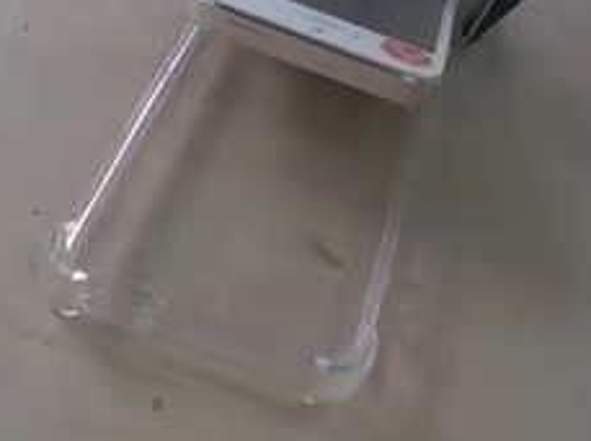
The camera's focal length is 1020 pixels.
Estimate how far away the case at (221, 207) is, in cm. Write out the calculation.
Physical span ≈ 5.9 cm
Edges: (107, 164), (389, 271)
Span in the image = √((389 - 107)² + (271 - 164)²) = 302 px
Depth = focal length · physical span / span in the image = 1020 · 5.9 / 302 = 19.9 cm
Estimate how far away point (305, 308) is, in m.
0.19
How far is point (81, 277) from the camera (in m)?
0.18
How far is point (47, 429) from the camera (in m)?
0.15
